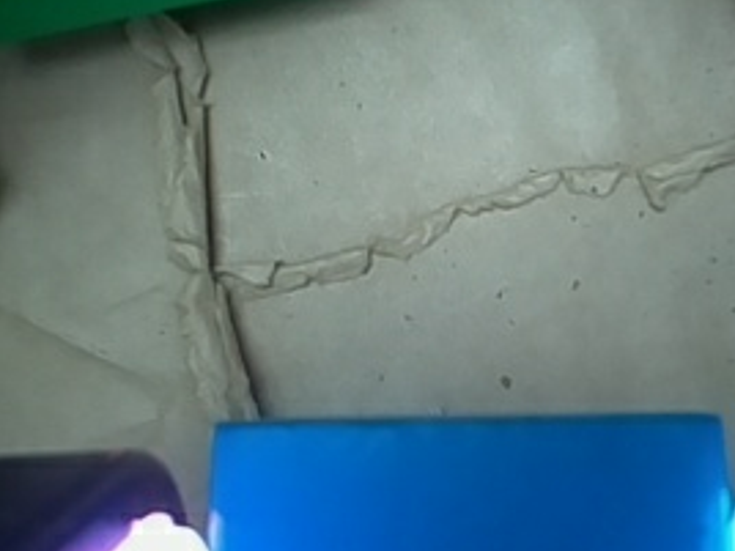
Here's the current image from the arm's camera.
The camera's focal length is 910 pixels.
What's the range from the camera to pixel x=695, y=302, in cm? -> 15.9 cm
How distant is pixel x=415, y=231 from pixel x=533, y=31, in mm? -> 43 mm
